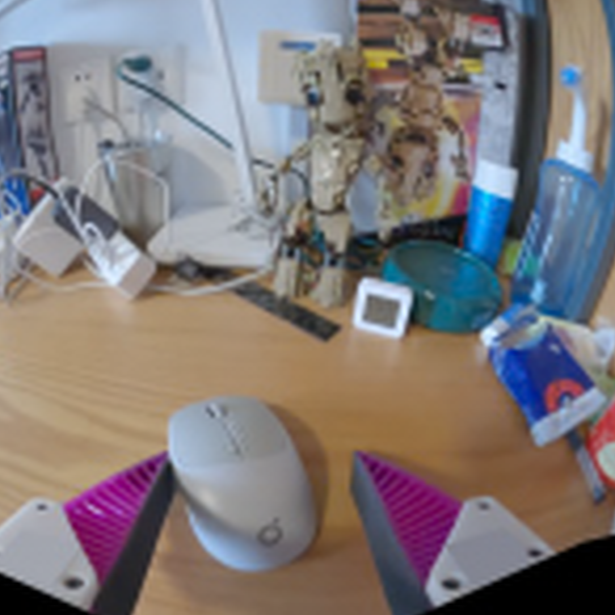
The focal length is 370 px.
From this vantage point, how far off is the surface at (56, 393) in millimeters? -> 222
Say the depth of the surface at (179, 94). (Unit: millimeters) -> 379
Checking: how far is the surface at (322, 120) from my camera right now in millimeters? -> 305
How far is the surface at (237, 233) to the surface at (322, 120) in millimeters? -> 158
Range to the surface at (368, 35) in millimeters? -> 290
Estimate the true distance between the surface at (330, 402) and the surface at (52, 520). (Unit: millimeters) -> 191
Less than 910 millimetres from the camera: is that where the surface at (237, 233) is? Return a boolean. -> true
